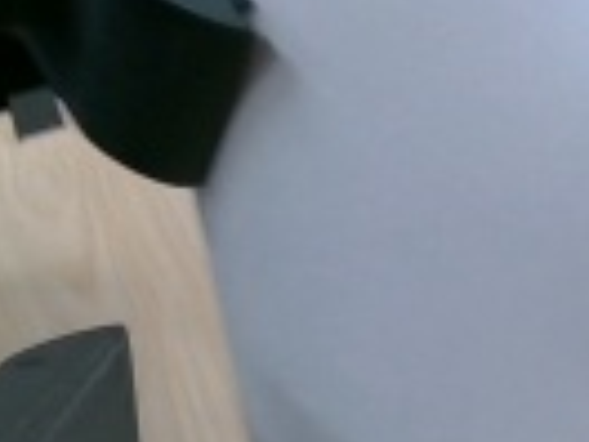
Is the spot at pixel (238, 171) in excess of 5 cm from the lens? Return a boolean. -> True
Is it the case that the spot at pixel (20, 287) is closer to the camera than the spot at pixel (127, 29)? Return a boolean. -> False
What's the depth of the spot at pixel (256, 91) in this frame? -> 9.9 cm.
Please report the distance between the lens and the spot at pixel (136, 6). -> 8.5 cm.
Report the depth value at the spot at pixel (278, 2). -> 9.7 cm.
